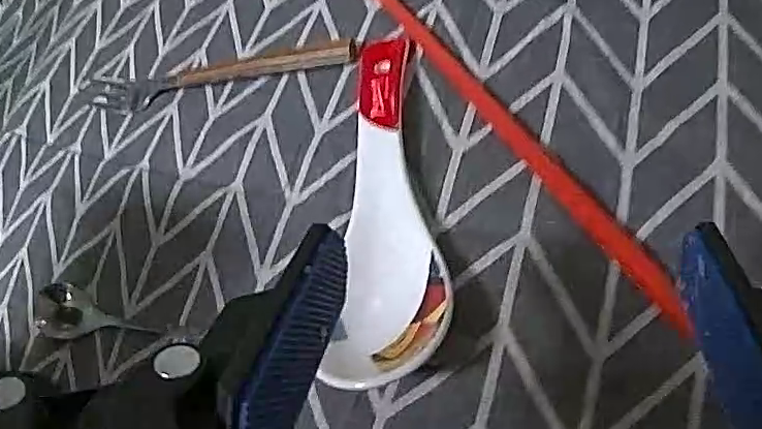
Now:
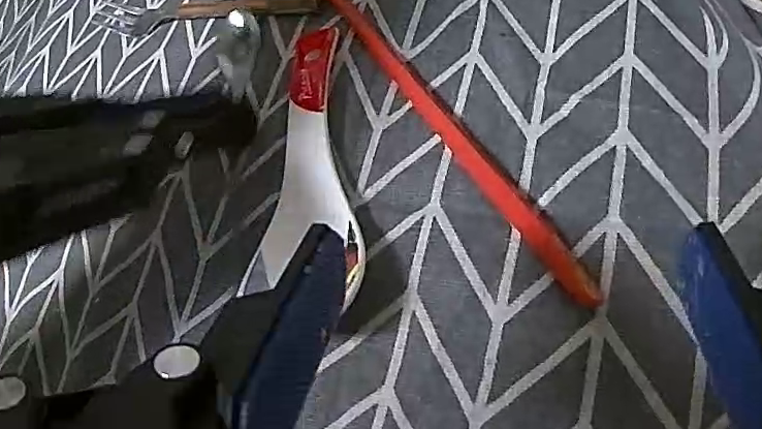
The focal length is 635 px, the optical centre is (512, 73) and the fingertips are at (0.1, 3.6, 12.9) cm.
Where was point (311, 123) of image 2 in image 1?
[384, 141]
